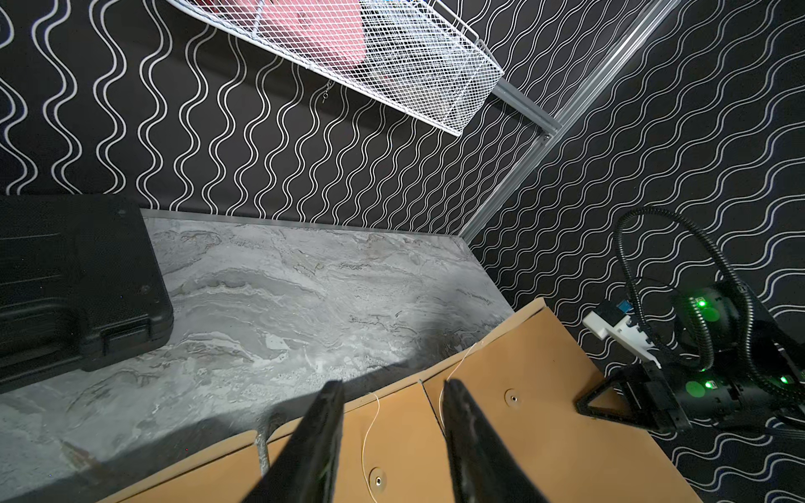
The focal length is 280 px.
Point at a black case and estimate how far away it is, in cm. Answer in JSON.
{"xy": [85, 302], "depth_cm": 25.9}
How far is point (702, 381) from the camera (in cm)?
26.5
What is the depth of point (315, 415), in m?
0.076
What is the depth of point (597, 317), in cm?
33.2
